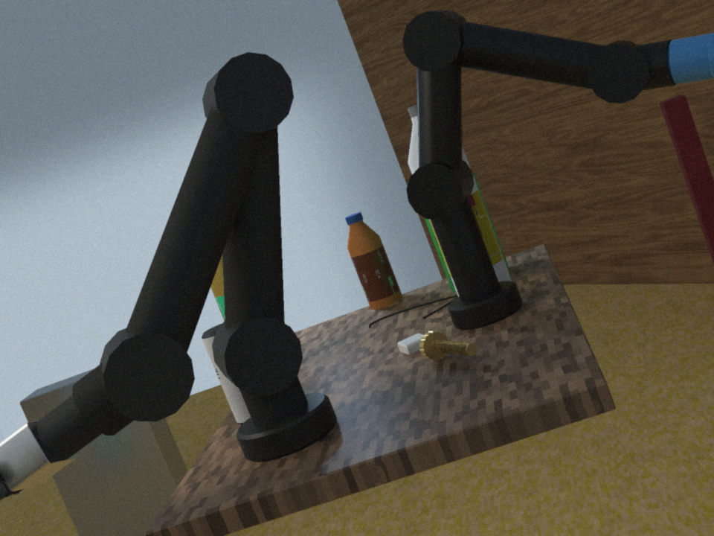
Measure the bolt at (441, 346) to the charger at (410, 344), straight line.
Approx. 0.12m
Which is closer to where the photo was taken from, the charger at (410, 344) or the spot at (200, 158)?
The spot at (200, 158)
Would you say the bottle at (372, 263) sits under 0.9m away from the camera?
No
From the camera's point of view, which is nearer: the bolt at (441, 346) or the spot at (459, 441)?
The spot at (459, 441)
